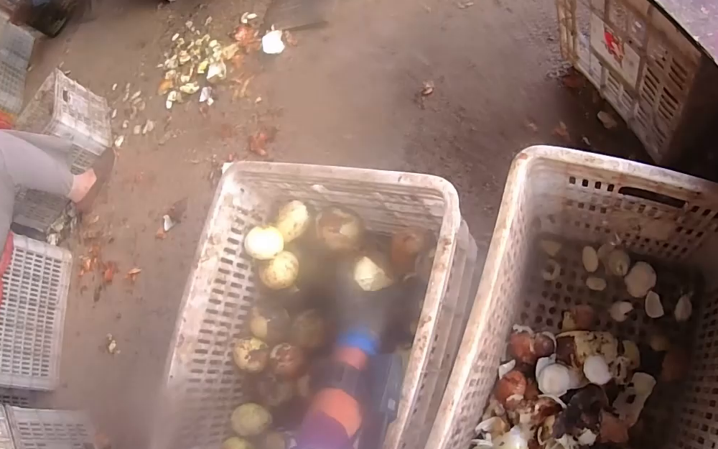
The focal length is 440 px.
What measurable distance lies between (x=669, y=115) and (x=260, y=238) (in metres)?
0.64

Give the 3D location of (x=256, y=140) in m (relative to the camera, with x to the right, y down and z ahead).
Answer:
(-0.247, -0.206, 1.050)

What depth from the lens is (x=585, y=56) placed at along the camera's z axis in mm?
650

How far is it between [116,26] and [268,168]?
66.96 inches

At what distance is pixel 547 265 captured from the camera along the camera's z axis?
0.69 m

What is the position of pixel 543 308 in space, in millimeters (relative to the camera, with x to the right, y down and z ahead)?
(298, 130, 661)

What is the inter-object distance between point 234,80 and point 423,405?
984mm

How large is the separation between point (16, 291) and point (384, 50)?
1259 mm

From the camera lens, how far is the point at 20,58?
216.6 centimetres

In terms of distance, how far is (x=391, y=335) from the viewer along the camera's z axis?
0.50m

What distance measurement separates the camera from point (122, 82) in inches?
57.31

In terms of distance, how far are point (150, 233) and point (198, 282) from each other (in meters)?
0.61

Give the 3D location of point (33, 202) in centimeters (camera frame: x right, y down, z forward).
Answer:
(-116.7, -10.4, 128.2)

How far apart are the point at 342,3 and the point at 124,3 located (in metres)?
1.39

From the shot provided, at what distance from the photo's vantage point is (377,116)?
919 mm

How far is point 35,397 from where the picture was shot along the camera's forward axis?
112.8 centimetres

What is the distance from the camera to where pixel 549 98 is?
0.77 metres

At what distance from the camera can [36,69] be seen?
2.09 meters
